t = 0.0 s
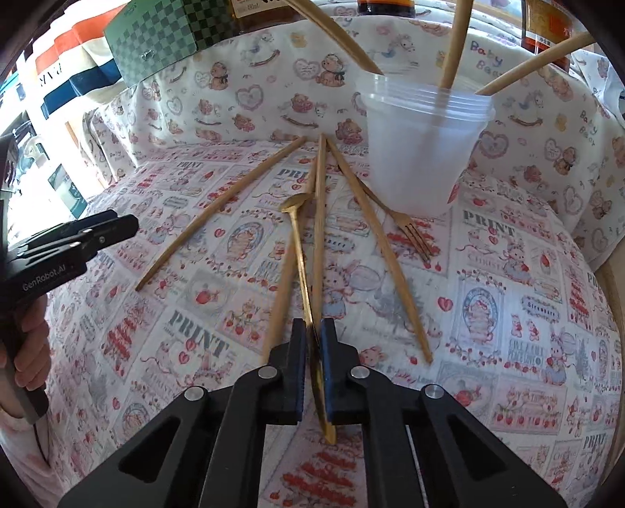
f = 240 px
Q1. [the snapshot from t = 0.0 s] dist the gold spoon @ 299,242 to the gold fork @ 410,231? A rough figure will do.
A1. Best guess: 8 cm.

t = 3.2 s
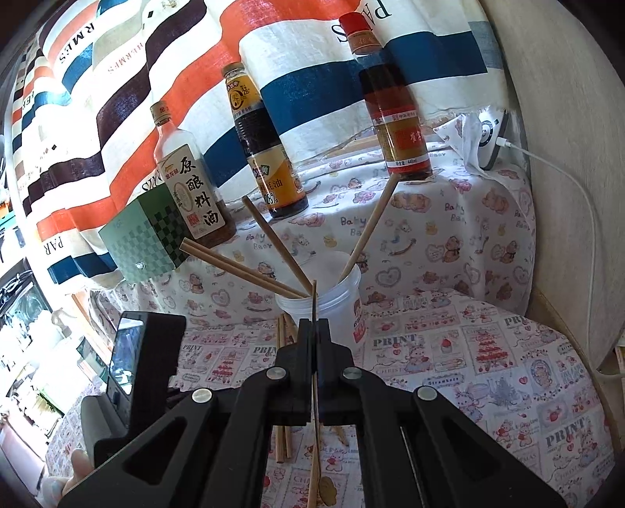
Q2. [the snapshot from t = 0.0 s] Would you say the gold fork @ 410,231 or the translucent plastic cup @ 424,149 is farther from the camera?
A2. I think the gold fork.

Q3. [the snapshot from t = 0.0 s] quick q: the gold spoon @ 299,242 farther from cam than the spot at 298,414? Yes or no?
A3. Yes.

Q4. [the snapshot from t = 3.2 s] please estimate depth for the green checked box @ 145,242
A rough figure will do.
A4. I'd estimate 32 cm.

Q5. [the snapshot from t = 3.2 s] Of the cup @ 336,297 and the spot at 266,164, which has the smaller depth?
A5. The cup @ 336,297 is closest.

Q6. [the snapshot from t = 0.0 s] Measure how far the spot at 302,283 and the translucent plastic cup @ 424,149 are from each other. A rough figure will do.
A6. I'd say 11 cm.

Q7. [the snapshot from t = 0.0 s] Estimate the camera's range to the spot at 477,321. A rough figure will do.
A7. The spot at 477,321 sits about 12 cm away.

